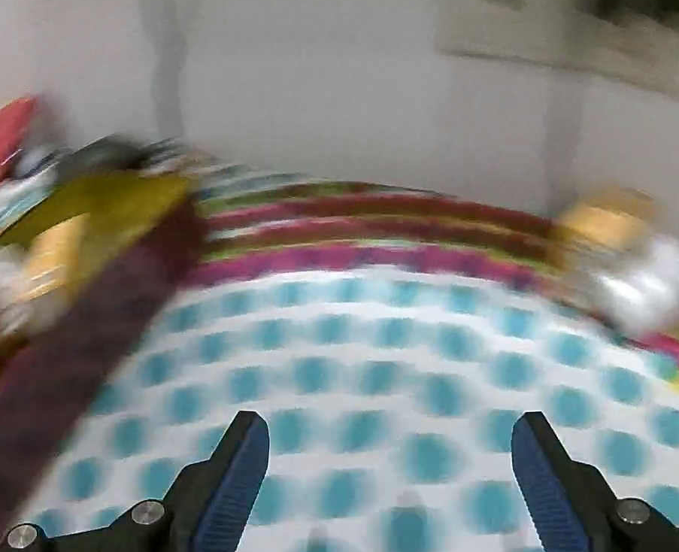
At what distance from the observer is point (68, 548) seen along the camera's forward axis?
67 mm

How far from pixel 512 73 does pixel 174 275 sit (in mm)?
256

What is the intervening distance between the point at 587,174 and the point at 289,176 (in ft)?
0.819

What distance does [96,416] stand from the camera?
21.9 centimetres

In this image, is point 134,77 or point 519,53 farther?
point 134,77

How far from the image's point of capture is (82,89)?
19.05 inches

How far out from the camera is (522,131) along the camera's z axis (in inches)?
11.42

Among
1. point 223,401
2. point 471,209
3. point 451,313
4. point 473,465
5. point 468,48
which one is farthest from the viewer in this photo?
point 471,209

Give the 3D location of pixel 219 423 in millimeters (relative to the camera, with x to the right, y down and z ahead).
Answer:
(-59, 70, 210)

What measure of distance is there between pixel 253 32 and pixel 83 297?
0.834 ft

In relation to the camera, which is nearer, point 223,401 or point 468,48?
point 223,401

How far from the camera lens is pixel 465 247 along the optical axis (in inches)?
11.71

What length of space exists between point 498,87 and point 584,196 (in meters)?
0.098

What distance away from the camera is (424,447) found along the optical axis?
0.187 m

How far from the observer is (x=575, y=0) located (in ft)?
0.706

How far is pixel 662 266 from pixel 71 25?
0.623 meters

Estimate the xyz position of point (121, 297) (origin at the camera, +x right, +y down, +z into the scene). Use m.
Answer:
(-0.123, 0.011, 0.239)

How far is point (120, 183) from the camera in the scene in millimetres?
321

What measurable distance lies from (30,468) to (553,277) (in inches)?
12.29

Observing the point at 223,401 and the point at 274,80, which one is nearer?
the point at 223,401

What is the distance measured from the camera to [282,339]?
251 millimetres

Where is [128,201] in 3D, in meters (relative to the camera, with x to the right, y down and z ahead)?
(-0.164, -0.059, 0.329)

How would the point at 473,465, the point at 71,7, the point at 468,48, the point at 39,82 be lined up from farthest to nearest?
1. the point at 39,82
2. the point at 71,7
3. the point at 468,48
4. the point at 473,465
